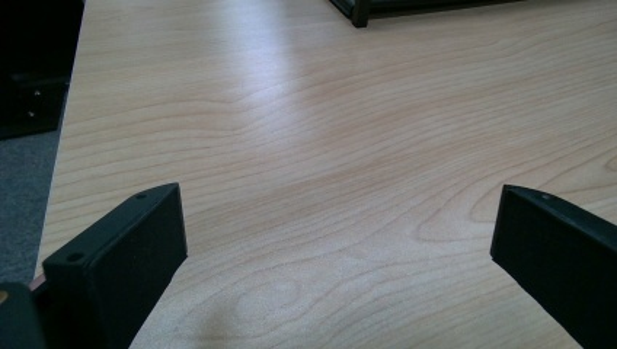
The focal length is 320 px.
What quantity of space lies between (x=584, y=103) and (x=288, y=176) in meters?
0.199

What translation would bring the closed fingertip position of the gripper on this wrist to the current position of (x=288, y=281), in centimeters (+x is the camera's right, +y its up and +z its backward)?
(-1.8, -3.5, -0.8)

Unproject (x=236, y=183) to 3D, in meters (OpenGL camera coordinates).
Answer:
(-0.033, -0.005, -0.150)

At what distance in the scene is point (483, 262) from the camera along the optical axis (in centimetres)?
12.8

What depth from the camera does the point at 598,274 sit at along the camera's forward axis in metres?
0.061

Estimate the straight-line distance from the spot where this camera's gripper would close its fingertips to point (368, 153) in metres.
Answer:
0.061

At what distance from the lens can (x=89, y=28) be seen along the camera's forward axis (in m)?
0.245

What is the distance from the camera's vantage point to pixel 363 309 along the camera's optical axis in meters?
0.115

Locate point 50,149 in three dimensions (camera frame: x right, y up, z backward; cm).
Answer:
(-82.5, 7.9, -100.4)

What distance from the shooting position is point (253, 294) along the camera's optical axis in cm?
11.7

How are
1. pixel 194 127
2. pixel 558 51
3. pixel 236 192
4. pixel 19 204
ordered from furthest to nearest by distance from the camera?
pixel 19 204 > pixel 558 51 > pixel 194 127 > pixel 236 192

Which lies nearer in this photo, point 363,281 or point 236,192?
point 363,281

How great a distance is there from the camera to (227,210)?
0.461 feet

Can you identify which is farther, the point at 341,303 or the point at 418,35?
the point at 418,35

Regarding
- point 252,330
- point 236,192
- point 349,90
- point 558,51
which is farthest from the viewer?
point 558,51

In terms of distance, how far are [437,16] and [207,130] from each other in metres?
0.232

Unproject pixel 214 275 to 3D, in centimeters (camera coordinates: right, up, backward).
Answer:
(-3.6, -3.9, -12.1)

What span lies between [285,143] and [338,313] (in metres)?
0.090

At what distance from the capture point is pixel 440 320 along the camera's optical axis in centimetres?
11.3

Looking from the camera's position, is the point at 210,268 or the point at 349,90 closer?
the point at 210,268

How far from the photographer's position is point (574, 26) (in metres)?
0.275

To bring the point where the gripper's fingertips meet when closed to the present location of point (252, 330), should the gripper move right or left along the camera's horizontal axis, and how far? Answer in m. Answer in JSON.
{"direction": "left", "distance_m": 0.030}

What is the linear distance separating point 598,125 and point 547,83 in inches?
1.73

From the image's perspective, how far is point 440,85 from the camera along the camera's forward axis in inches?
8.24

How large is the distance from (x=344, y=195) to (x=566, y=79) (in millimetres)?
195

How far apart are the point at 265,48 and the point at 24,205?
3.296 feet

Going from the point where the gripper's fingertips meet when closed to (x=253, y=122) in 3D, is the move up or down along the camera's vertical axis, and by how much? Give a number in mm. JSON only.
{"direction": "up", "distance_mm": 35}
